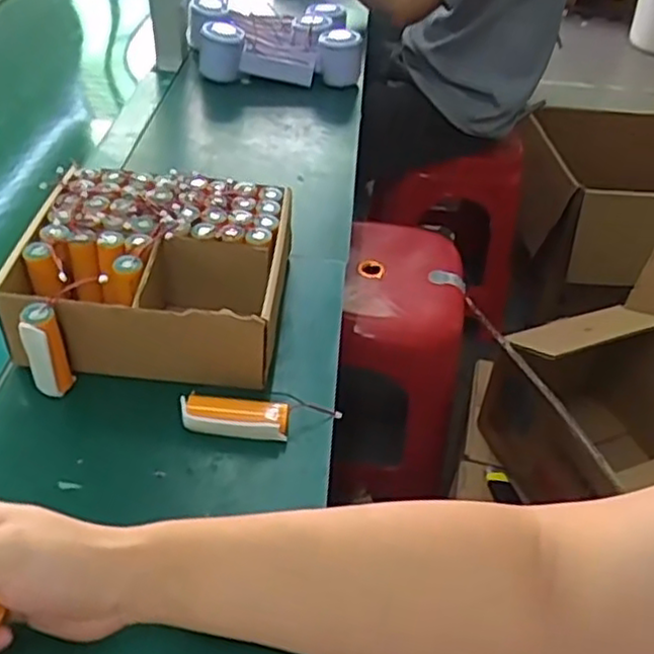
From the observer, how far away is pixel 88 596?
33.8 centimetres

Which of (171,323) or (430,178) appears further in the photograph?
(430,178)

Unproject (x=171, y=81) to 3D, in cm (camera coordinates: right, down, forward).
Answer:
(-21.4, -33.8, 98.5)

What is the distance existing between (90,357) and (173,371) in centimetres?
6.2

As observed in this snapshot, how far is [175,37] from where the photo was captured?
1008mm

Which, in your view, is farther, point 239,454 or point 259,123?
point 259,123

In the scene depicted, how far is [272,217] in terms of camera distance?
58.5cm

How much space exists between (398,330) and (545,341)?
0.780 ft

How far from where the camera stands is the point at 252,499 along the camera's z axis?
48.0 centimetres

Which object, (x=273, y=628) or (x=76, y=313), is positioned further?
(x=76, y=313)

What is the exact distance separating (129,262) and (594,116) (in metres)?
1.89

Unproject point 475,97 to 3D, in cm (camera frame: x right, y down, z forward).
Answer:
(30.2, -46.6, 145.3)

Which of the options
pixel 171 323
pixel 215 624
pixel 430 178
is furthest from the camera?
pixel 430 178

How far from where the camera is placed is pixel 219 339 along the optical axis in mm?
496

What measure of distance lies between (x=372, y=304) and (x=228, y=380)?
0.61 m

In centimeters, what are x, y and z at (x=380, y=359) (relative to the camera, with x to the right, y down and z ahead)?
(8.4, 5.2, 112.5)

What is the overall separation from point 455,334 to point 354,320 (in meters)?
0.17

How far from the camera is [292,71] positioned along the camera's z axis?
986 millimetres

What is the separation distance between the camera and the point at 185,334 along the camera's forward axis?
0.49m

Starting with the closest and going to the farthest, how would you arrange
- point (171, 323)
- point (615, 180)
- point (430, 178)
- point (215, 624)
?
point (215, 624) < point (171, 323) < point (430, 178) < point (615, 180)

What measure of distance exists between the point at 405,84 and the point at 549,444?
2.903 feet

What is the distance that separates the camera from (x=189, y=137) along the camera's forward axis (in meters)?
0.87

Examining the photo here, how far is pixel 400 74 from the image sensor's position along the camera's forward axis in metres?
1.48
